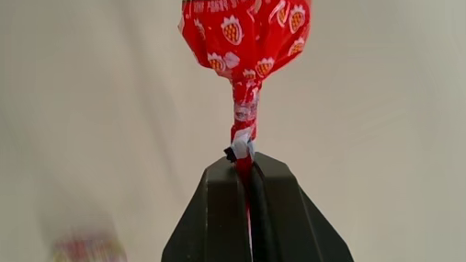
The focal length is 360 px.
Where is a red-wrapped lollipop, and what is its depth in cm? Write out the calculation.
Location: (247, 6)
Opposite edges: (180, 23), (280, 68)
Size in pixels = sqrt((280 - 180)**2 + (68 - 23)**2) = 110 px
True size ~ 2.8 cm
Depth = focal length * true size / size in pixels = 360 * 2.8 / 110 = 9.2 cm
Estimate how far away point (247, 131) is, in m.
0.09
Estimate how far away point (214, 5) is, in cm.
8.6
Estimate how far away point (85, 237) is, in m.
0.17
